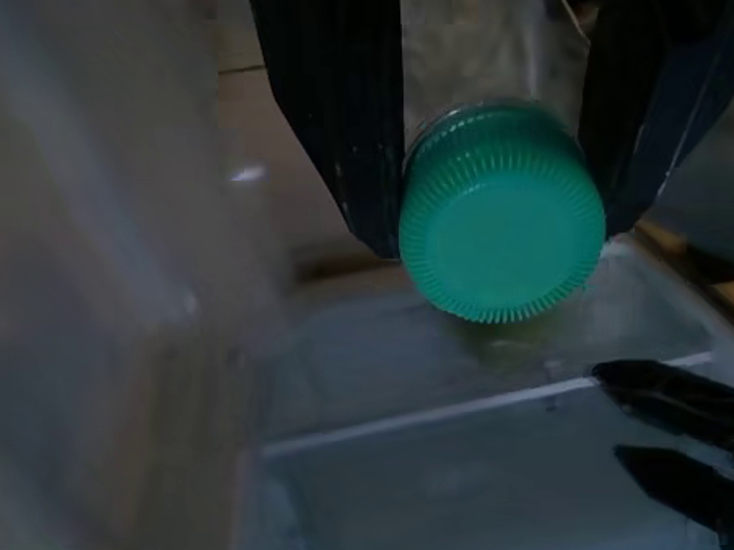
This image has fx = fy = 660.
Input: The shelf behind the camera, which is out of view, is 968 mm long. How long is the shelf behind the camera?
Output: 968 mm
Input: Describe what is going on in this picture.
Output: A dark two-fingered gripper is holding something with a green ribbed cap that faces the camera. Below it is a clear or greyish surface crossed by a pale line, and two dark pointed tips reach in from the lower right. The scene is dim and partly blurred.
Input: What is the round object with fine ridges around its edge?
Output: It is a green plastic screw cap, seen from its flat top.
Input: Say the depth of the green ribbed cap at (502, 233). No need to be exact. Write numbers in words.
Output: nine centimetres
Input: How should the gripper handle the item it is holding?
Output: Keep a steady, moderate grip on its sides so it neither slips nor gets crushed, and lower it gently before letting go.
